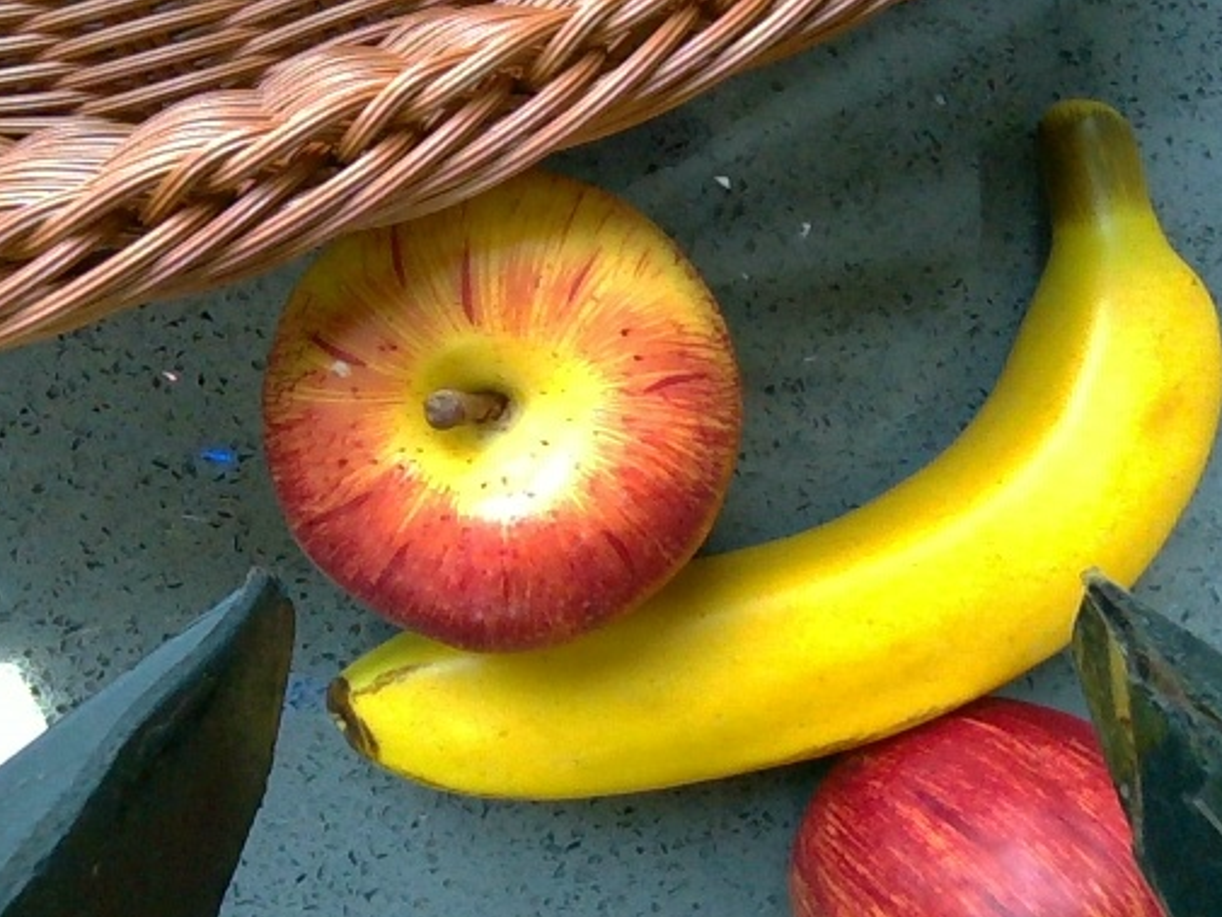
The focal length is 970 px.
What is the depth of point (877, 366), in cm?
21.1
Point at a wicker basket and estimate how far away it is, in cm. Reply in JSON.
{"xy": [139, 54], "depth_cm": 16.7}
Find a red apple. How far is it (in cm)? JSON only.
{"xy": [961, 845], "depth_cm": 15.8}
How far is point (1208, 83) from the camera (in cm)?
22.2
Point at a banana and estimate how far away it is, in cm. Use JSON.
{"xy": [811, 644], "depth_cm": 17.1}
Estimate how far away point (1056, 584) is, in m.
0.18
